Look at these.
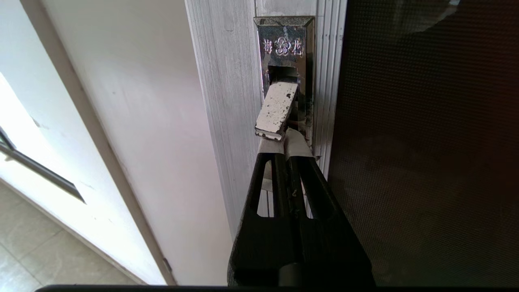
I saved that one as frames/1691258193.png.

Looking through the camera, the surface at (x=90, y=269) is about 1.61 m away.
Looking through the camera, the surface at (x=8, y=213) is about 2.08 m away.
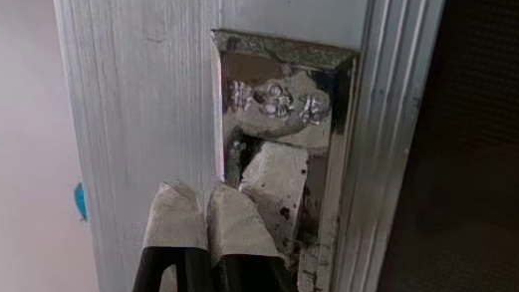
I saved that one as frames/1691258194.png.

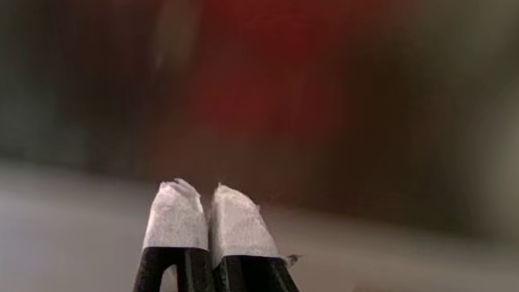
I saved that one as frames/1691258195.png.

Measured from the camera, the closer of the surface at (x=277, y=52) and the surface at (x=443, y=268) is the surface at (x=277, y=52).
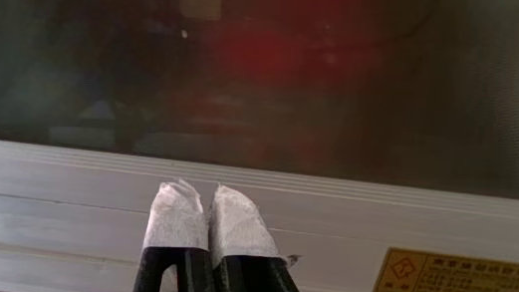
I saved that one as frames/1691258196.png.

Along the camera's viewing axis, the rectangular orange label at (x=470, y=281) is 0.36 m out.
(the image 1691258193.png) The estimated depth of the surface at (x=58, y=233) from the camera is 1.86 m.
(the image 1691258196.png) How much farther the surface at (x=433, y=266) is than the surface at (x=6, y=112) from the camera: 0.05 m.
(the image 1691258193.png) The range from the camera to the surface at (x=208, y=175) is 0.56 m.
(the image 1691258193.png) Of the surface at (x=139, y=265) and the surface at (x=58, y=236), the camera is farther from the surface at (x=58, y=236).
